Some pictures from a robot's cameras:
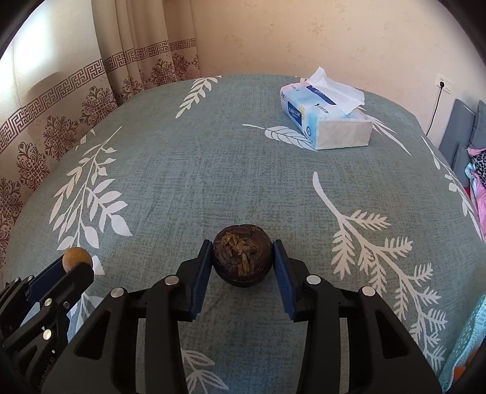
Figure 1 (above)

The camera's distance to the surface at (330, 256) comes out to 12.8 centimetres.
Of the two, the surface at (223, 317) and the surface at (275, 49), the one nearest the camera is the surface at (223, 317).
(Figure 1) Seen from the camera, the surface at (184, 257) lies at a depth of 14.0 centimetres.
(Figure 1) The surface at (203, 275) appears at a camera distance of 9.2 centimetres.
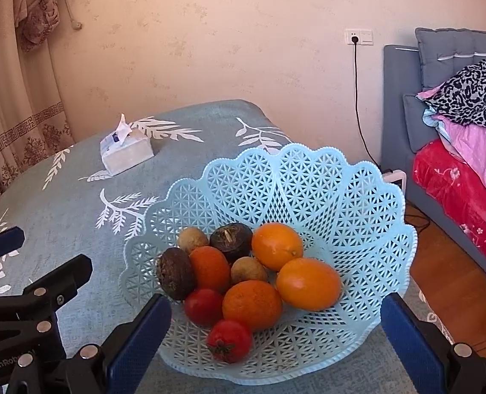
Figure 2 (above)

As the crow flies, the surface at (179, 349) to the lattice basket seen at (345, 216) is 16.4 centimetres.
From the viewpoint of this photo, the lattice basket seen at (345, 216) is 20.9 centimetres away.
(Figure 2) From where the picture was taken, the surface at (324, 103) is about 129.8 centimetres away.
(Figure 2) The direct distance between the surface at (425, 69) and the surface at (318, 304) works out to 151.1 centimetres.
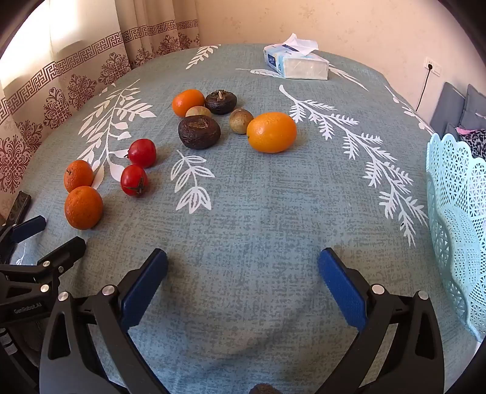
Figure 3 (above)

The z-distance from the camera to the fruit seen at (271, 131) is 14.4 centimetres.
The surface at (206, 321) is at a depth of 8.6 centimetres.
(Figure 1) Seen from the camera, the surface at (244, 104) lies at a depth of 29.4 centimetres.
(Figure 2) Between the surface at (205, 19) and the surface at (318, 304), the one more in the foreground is the surface at (318, 304).
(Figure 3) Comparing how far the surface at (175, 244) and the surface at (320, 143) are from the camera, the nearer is the surface at (175, 244).
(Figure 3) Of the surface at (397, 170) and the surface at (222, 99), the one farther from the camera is the surface at (222, 99).
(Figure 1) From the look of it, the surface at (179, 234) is 15.3 centimetres from the camera.
